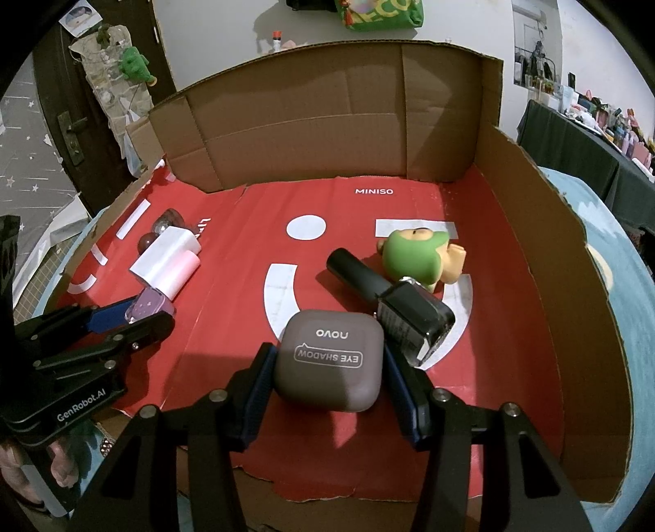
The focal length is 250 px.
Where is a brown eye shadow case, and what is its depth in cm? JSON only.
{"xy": [332, 364], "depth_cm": 10.3}
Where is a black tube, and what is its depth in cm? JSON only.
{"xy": [356, 272], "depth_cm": 13.3}
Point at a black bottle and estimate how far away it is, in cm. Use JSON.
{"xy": [414, 323], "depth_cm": 10.0}
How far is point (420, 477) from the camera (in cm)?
8.3
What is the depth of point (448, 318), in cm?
10.0
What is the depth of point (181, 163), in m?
0.244
